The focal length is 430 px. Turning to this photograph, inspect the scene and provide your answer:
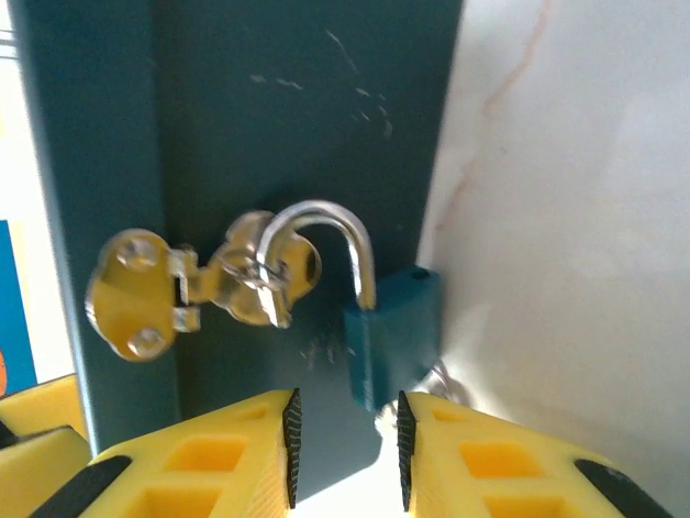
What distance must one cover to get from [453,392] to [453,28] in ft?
0.27

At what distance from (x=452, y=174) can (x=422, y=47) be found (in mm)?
27

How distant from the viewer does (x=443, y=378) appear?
108mm

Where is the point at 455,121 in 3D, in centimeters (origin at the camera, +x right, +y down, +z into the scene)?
(2.4, -3.0, 9.3)

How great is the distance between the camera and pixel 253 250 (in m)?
0.08

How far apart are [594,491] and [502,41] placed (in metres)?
0.08

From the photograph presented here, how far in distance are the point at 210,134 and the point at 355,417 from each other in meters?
0.08

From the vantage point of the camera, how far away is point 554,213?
0.255 ft

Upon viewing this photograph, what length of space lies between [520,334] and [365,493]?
93 mm

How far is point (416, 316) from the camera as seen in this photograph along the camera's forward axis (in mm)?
97

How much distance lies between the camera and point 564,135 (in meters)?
0.07

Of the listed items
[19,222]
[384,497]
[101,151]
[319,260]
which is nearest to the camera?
[101,151]

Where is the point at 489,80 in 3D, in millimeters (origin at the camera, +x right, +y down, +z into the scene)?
(29, -35, 85)

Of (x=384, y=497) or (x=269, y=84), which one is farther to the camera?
(x=384, y=497)

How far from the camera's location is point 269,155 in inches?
3.08

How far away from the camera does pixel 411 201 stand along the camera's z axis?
101mm

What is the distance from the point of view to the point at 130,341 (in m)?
0.07

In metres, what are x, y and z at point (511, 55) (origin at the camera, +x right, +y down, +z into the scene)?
(0.031, -0.038, 0.080)

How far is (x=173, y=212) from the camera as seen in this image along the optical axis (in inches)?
2.81

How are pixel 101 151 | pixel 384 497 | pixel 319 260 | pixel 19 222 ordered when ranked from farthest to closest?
pixel 19 222 → pixel 384 497 → pixel 319 260 → pixel 101 151

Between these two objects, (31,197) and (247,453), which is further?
(31,197)

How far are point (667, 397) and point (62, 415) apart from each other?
0.24m
